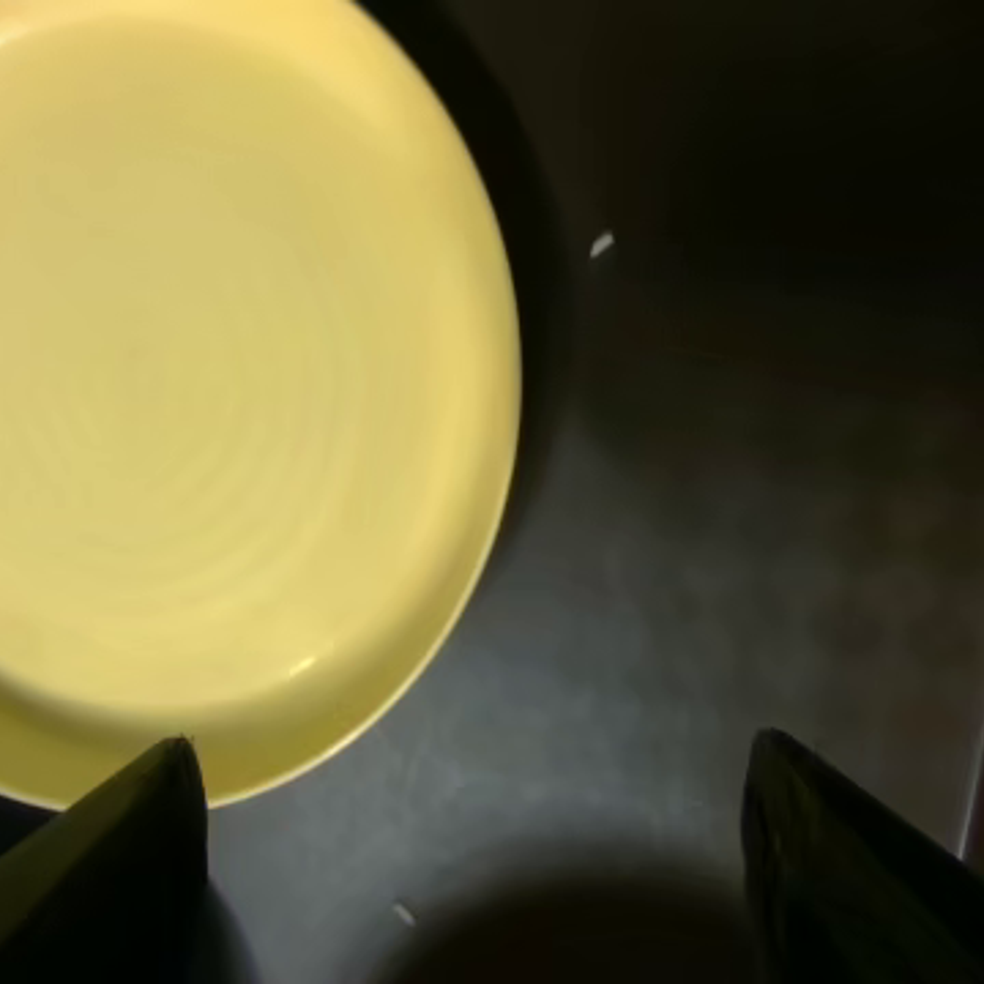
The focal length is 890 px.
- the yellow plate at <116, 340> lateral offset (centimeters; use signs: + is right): -7.7
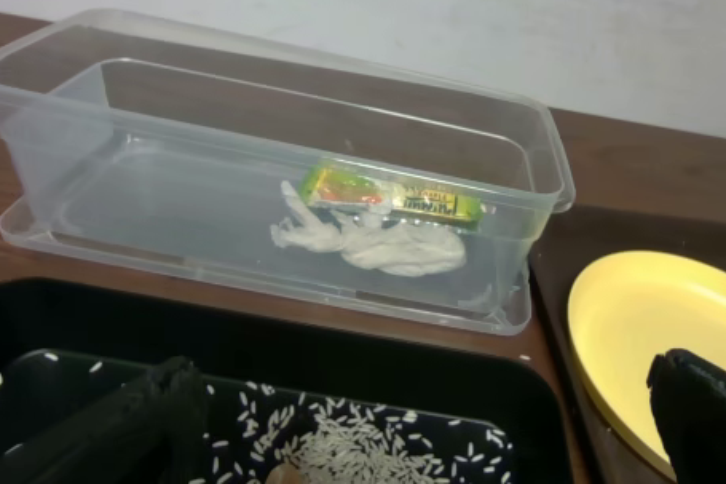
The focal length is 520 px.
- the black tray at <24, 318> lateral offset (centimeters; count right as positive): -18.3
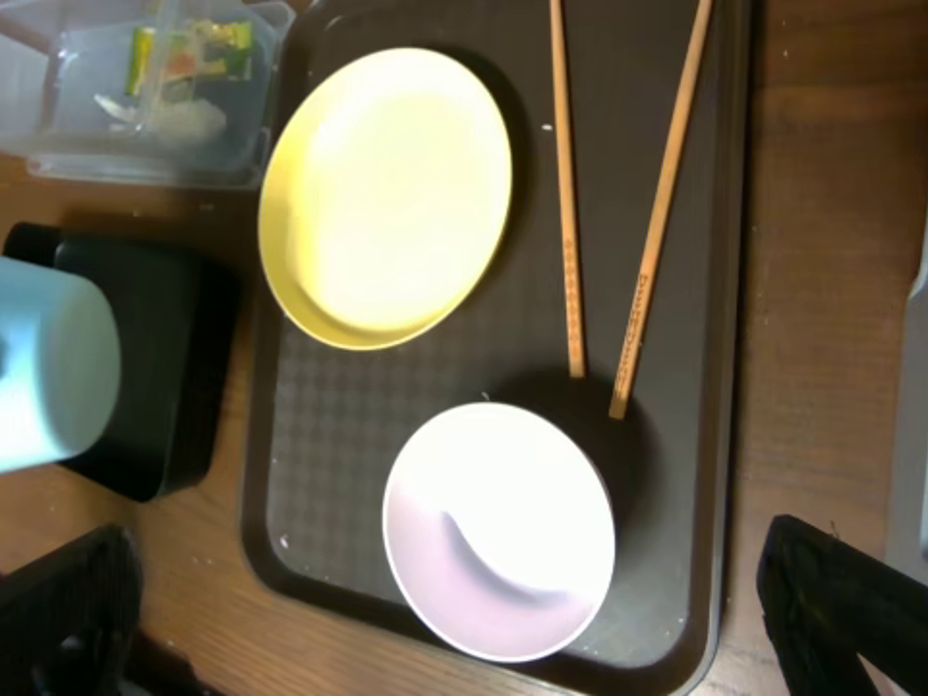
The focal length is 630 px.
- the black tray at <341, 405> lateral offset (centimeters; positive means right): -6.3
